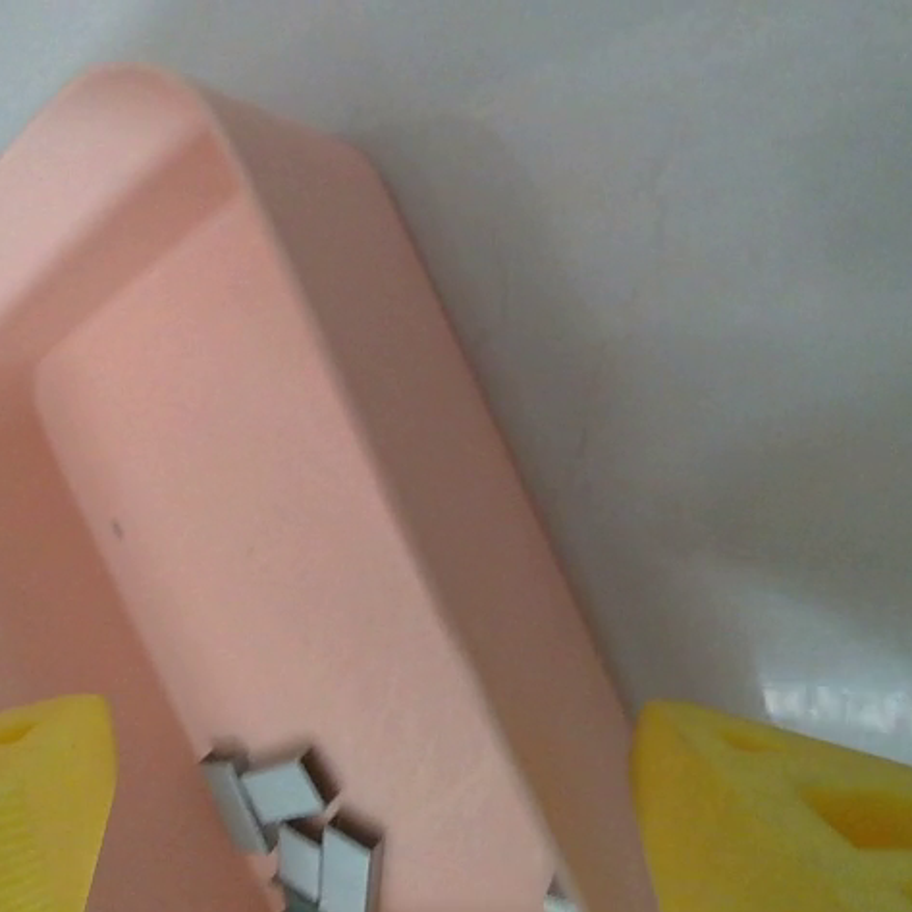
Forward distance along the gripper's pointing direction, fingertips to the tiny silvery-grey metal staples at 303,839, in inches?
2.1 in
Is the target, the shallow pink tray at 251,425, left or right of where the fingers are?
Left
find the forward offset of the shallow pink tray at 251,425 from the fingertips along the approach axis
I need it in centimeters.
7.4 cm
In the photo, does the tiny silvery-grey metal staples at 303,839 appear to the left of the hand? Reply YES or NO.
YES
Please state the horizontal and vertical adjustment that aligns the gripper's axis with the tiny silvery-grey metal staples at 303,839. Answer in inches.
Left by 0.6 in / down by 3.6 in
